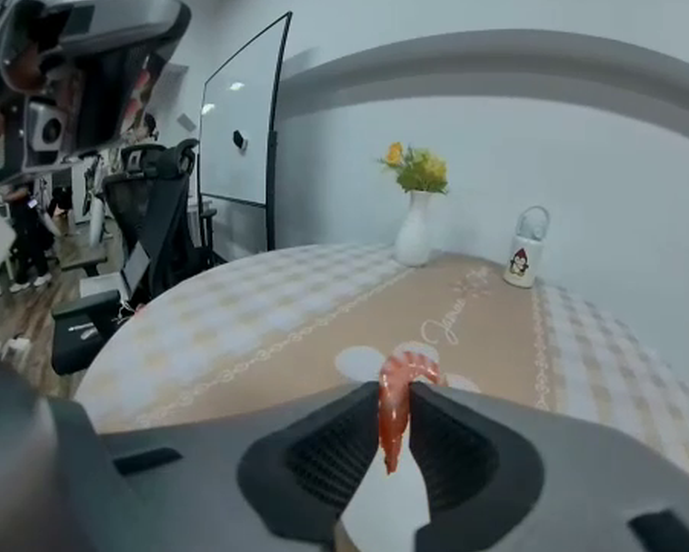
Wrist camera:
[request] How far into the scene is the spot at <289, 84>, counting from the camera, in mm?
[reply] 1079 mm
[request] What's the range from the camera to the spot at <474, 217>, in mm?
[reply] 710 mm
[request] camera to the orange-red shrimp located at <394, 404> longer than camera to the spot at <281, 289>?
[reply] no
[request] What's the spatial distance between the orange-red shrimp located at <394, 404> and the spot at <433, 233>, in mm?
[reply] 834 mm
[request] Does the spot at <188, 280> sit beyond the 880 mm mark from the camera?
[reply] no
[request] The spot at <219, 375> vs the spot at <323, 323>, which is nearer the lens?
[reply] the spot at <219, 375>
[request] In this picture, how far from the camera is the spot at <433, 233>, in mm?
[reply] 837 mm
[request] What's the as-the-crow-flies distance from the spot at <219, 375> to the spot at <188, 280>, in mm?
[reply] 311 mm
